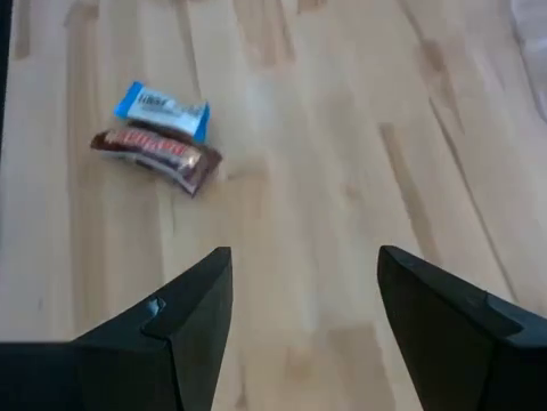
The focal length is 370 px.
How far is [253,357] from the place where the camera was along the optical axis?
241 millimetres

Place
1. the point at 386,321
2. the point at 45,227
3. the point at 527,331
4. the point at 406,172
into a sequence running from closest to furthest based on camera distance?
the point at 527,331, the point at 386,321, the point at 406,172, the point at 45,227

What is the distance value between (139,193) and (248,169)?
89mm

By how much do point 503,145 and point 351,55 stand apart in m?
0.136

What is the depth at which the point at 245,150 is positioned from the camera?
0.957 feet

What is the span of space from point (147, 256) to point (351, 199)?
155 mm

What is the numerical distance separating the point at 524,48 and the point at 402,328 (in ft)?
0.960

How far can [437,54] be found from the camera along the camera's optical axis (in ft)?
0.957

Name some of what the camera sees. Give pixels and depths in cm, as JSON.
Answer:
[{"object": "brown bar", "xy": [155, 154], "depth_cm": 27.3}, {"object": "blue-and-white bar", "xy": [162, 111], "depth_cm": 29.0}]

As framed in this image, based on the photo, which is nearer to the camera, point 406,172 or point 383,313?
point 383,313

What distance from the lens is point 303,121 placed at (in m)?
0.292

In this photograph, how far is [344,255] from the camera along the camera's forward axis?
253 mm

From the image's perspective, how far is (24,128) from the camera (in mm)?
336

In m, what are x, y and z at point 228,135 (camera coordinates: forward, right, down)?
(0.299, -0.036, -0.056)

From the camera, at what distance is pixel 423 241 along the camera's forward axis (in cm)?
24.7

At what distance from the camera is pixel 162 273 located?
0.270m

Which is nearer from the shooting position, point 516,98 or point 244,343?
point 244,343

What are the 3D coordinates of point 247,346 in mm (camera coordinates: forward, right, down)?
(244, -17, 92)
